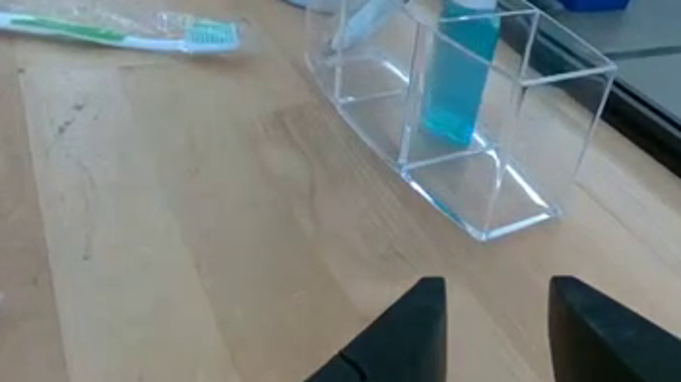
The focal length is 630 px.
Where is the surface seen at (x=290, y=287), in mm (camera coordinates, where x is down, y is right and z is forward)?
(37, -18, 245)

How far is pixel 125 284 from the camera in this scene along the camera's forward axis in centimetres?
24.3

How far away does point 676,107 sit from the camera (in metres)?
2.261

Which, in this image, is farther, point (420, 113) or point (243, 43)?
point (243, 43)

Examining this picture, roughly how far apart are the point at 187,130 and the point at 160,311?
11.9 centimetres

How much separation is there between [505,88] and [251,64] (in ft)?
0.516

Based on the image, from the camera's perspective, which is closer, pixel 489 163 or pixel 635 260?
pixel 635 260

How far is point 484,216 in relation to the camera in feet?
0.942

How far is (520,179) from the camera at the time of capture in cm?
31.5

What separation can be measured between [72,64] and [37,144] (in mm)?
78

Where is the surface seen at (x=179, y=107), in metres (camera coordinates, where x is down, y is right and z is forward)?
(-0.043, -0.082, 0.344)

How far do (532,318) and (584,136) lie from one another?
15.7 centimetres

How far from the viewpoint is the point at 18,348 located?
218mm

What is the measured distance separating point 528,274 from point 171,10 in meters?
0.307

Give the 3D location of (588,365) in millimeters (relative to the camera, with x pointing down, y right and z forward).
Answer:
(24, 33, 81)

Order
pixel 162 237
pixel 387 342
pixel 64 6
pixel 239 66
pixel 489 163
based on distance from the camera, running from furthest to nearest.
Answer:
pixel 64 6, pixel 239 66, pixel 489 163, pixel 162 237, pixel 387 342

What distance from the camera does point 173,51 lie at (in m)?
0.394

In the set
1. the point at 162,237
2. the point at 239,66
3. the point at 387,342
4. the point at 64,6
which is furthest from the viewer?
the point at 64,6

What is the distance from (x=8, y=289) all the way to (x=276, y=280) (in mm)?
91

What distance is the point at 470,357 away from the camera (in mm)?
222

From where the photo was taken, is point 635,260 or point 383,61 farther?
point 383,61

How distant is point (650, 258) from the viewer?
27.0cm

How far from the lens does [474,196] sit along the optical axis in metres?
0.299
